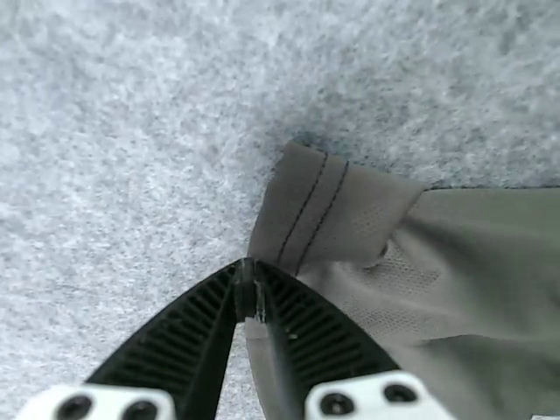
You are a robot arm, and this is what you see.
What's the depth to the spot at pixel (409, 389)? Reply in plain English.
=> From where the picture was taken, the spot at pixel (409, 389) is about 7.5 centimeters away.
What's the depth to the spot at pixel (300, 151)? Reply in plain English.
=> From where the picture was taken, the spot at pixel (300, 151) is about 12.3 centimeters away.
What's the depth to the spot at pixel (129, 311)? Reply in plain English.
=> From where the picture was taken, the spot at pixel (129, 311) is about 16.7 centimeters away.
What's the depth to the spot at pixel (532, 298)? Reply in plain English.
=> From where the picture was taken, the spot at pixel (532, 298) is about 15.0 centimeters away.
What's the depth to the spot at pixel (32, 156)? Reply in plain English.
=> From where the picture was taken, the spot at pixel (32, 156) is about 12.0 centimeters away.
